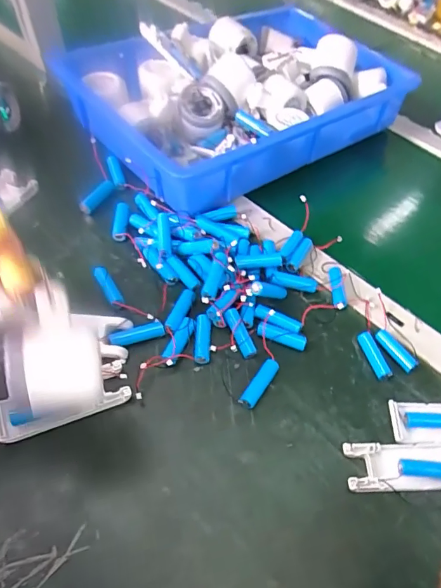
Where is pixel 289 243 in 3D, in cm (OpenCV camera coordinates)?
(8.3, -5.4, 49.5)

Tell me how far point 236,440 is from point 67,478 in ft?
0.450

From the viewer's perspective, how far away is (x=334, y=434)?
358 mm

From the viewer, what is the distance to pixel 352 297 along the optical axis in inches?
17.79

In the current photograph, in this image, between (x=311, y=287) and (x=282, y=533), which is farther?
(x=311, y=287)

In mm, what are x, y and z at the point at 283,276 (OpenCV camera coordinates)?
(71, -15, 458)

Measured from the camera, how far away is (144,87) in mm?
647

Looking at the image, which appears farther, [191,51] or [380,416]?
[191,51]

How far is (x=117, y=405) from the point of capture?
37.8cm

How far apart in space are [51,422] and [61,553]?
0.341 ft

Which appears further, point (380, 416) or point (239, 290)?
point (239, 290)

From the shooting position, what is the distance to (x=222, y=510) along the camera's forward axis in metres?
0.317

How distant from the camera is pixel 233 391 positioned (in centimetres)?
39.0

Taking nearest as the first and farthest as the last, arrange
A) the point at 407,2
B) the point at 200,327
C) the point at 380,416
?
the point at 380,416 → the point at 200,327 → the point at 407,2

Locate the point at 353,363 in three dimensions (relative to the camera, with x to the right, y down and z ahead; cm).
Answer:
(13.4, 7.2, 40.6)

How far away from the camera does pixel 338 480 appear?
32.8cm

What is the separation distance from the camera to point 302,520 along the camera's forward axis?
305 mm

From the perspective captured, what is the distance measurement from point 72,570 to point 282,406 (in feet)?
0.672

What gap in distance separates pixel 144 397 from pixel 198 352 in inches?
2.50

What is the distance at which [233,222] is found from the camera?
52.9cm

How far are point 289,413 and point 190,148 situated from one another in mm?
365

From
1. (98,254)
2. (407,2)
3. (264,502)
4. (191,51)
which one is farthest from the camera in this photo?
(407,2)

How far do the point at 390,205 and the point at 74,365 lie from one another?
600mm
